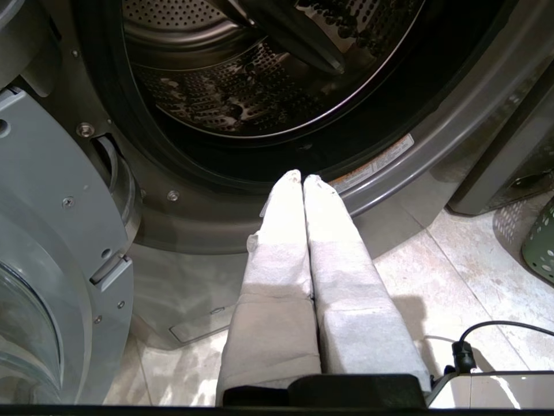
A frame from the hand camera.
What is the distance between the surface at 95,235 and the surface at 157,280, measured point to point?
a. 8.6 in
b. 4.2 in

a

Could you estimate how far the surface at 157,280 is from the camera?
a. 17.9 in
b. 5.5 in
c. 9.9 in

a

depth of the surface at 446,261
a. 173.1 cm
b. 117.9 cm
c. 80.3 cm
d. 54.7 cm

c

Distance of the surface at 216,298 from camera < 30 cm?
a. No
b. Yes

a

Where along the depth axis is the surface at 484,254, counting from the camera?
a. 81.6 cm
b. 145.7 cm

a

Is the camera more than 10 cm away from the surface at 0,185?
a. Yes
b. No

a

